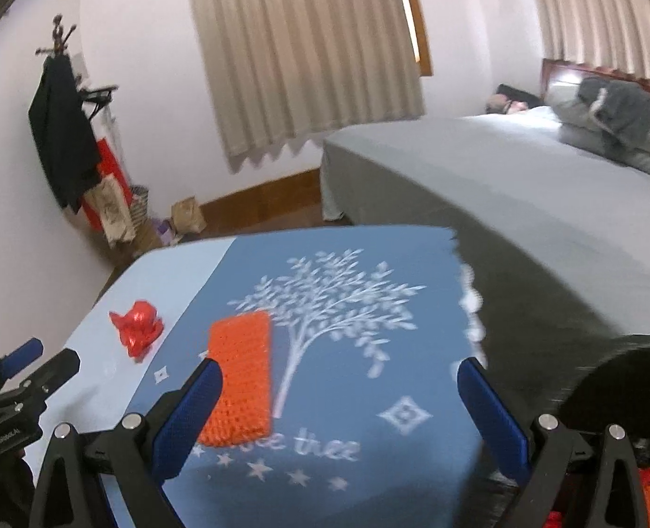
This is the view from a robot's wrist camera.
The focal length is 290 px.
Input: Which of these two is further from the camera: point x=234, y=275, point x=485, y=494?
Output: Point x=234, y=275.
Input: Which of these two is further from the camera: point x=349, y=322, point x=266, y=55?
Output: Point x=266, y=55.
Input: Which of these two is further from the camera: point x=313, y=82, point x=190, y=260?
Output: Point x=313, y=82.
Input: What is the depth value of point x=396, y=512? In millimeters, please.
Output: 117 mm.
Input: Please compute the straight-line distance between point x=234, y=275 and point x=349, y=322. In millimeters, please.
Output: 186 mm.
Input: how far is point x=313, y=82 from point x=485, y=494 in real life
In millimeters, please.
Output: 2115 mm.
